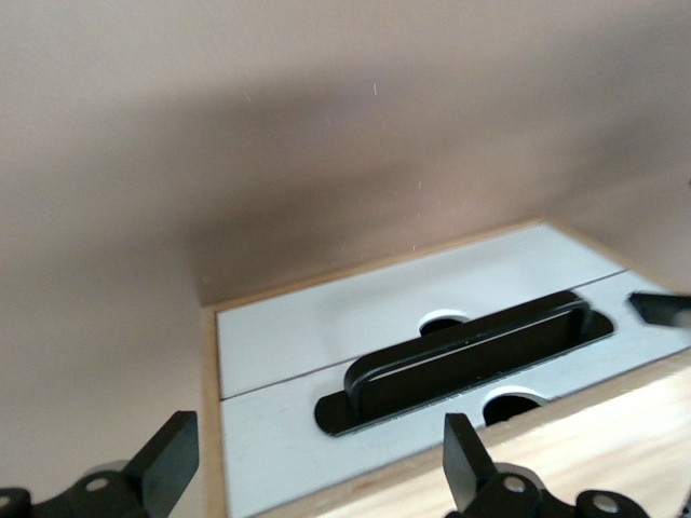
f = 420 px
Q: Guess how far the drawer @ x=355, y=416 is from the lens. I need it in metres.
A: I'd say 0.240 metres.
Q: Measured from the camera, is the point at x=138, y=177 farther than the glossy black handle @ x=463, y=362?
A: yes
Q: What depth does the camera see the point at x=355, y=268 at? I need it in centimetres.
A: Somewhere near 38.8 centimetres.
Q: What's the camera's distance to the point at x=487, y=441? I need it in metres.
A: Depth: 0.214 metres.
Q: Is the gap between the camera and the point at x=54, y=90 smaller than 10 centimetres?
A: no
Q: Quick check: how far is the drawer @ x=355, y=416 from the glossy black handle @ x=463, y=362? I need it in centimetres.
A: Around 7.2 centimetres.
